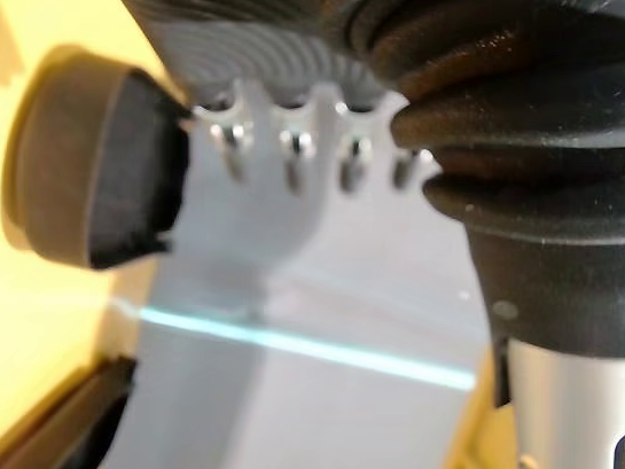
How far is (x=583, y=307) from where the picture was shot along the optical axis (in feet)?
0.215

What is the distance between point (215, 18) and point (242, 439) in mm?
788

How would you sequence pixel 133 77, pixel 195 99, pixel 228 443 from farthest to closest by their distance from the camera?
pixel 228 443 → pixel 133 77 → pixel 195 99

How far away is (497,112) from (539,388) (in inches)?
2.53

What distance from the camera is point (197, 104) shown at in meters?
0.120

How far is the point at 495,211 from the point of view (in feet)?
0.201

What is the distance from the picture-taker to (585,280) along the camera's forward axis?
6.3 cm

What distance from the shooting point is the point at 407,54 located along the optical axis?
0.064 meters

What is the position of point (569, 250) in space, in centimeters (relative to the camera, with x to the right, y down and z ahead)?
(4.6, 0.3, 6.3)

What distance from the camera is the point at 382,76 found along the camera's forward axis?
0.075m

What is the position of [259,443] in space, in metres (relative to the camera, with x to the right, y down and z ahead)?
(-0.111, 0.440, 0.701)

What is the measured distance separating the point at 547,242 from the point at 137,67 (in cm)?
27.0

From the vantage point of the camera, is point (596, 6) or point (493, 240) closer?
point (596, 6)

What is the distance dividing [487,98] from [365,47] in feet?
0.094

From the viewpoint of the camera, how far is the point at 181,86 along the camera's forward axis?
10.7 cm

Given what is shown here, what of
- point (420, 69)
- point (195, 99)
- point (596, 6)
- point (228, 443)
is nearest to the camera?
point (596, 6)

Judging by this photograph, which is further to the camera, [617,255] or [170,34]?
[170,34]

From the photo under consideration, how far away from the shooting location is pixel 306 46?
83mm

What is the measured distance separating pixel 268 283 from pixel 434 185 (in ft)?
2.010

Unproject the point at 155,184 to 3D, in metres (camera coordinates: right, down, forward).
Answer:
(-0.176, -0.056, 0.394)

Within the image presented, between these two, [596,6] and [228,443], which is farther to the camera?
[228,443]

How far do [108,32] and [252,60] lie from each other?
0.195 m

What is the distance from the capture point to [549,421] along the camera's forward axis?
0.079 meters
